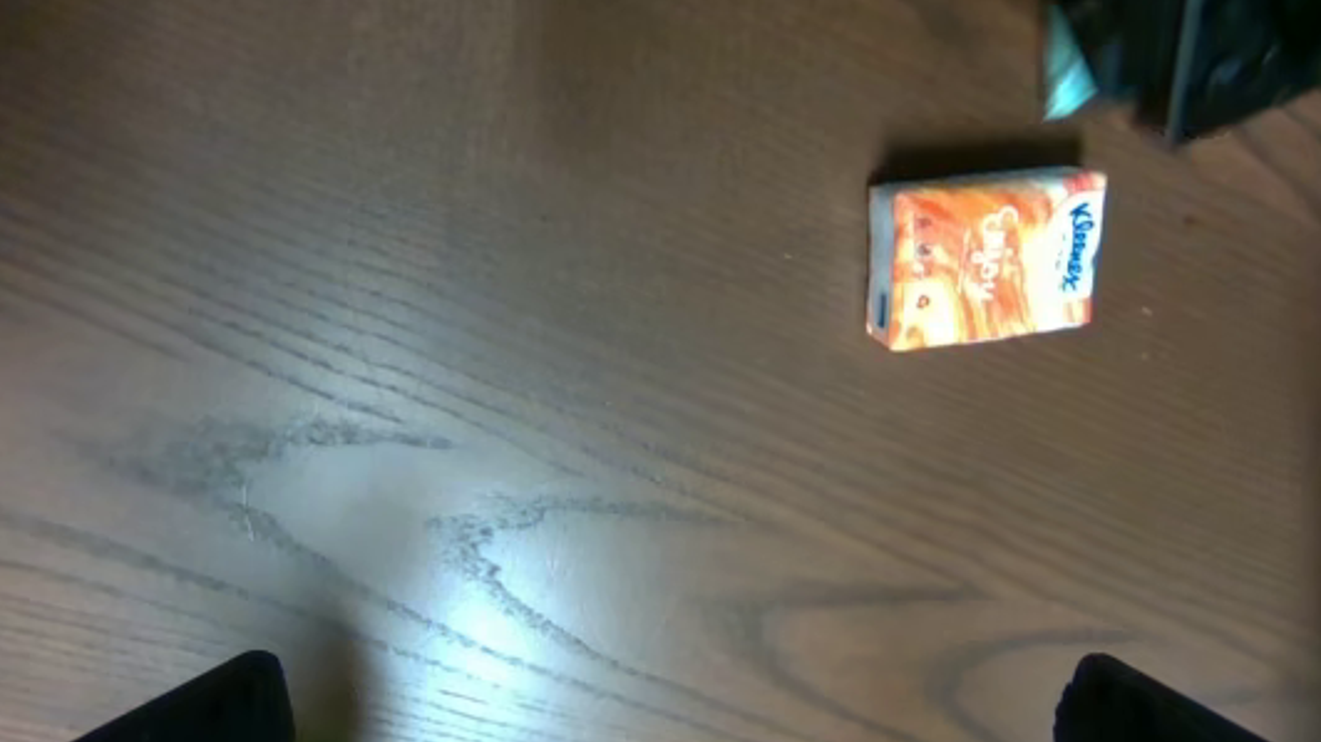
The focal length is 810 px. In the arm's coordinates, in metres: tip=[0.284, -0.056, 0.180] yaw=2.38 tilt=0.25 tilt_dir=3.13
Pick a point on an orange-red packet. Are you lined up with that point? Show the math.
Orange-red packet: at (989, 239)
Where the gripper would land: (564, 357)
Offset right in the image ≈ 0.135 m
Offset up in the image ≈ 0.041 m
Image right, in the arm's axes = (cos(yaw), sin(yaw)) = (cos(2.38), sin(2.38)) = (-0.724, 0.690)
Image up, in the arm's axes = (-sin(yaw), cos(yaw)) = (-0.690, -0.724)
Move = offset right × image right + offset up × image up = 0.135 × (-0.724, 0.690) + 0.041 × (-0.690, -0.724) = (-0.126, 0.063) m
New position = tip + move = (0.284, -0.056) + (-0.126, 0.063) = (0.158, 0.007) m
Distance to move = √((-0.126)² + 0.063²) = 0.141 m
Lined up (within 0.02 m)? 0.141 ≥ 0.02, so no
